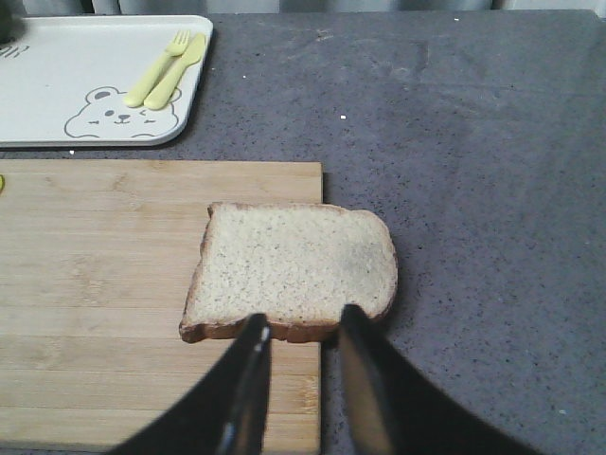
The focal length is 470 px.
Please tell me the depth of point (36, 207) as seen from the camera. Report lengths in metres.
Around 0.383 metres.
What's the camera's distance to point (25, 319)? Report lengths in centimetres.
Point (25, 319) sits about 31.2 centimetres away.
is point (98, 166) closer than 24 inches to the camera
yes
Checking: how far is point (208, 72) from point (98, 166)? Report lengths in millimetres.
That's roughly 198 millimetres.
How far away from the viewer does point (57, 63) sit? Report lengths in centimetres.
I'd say 56.2 centimetres.
